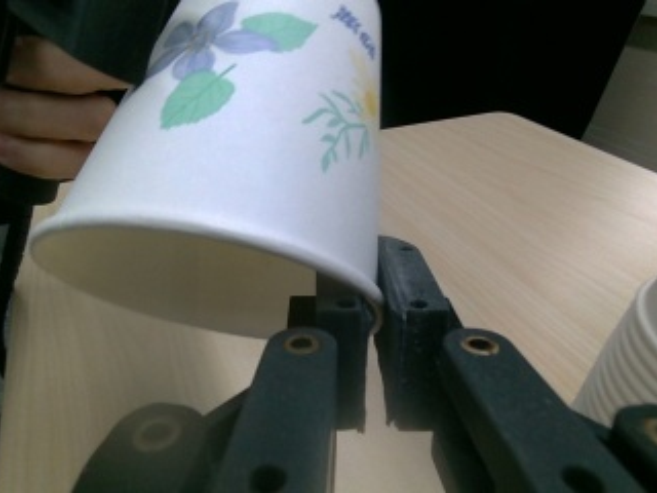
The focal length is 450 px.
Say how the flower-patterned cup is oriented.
Tilted, with its opening facing down
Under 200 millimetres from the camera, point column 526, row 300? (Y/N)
N
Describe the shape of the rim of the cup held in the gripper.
Round
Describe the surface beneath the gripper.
It is a light tabletop with a wood-grain look.
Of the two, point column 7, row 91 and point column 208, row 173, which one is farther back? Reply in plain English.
I think point column 7, row 91.
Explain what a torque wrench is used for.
It is used to tighten bolts or nuts to a specific torque.
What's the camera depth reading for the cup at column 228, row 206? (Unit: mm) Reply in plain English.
It's 72 millimetres away.
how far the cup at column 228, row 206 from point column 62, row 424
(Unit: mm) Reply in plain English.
About 207 millimetres, straight-line.
